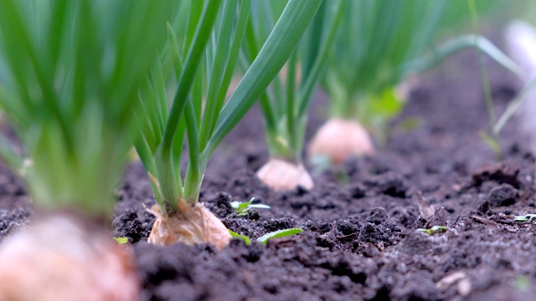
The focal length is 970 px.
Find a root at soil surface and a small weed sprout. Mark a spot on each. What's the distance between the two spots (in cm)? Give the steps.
Root at soil surface: pixel (188, 227), depth ≈ 50.7 cm
Small weed sprout: pixel (268, 235), depth ≈ 52.1 cm
Difference across the image ≈ 4.2 cm
Depth difference = 52.1 - 50.7 = 1.4 cm
Distance = √(difference across the image² + depth difference²) = √(4.2² + 1.4²) = 4.4 cm
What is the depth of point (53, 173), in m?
0.417
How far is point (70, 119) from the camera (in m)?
0.418
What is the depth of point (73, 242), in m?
0.411
